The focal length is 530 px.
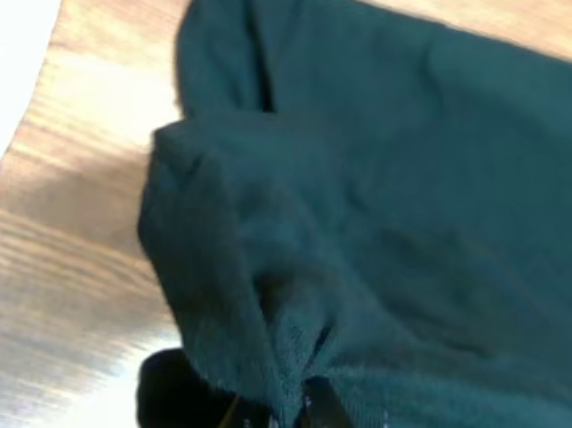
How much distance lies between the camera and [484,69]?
43.8 centimetres

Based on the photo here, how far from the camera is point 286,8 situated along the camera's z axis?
15.97 inches

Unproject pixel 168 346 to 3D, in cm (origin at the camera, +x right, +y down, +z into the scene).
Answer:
(-8.1, 9.1, 36.2)

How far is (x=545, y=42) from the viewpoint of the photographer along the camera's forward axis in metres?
0.474

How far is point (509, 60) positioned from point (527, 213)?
0.443 ft

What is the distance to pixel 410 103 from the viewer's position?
16.57 inches

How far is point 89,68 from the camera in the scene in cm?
36.1

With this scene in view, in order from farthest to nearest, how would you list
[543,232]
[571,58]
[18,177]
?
1. [571,58]
2. [543,232]
3. [18,177]

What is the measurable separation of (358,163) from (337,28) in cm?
11.0

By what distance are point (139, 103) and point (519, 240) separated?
315mm

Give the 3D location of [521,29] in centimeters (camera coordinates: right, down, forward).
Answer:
(21.4, -16.7, 46.8)

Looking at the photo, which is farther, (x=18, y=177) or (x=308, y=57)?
(x=308, y=57)

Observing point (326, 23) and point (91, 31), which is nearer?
point (91, 31)

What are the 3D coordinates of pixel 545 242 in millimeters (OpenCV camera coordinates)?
(214, 23, 429)

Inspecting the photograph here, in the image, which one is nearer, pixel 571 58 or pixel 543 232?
pixel 543 232

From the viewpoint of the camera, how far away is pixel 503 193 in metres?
0.427

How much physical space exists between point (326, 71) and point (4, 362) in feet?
1.001

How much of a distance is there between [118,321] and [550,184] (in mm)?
359

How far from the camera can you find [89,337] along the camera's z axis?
350 millimetres

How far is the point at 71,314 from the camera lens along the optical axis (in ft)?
1.142

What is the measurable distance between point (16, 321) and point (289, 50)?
271 mm

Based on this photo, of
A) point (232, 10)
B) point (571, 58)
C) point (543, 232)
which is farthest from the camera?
point (571, 58)

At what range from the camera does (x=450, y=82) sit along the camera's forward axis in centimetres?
42.6
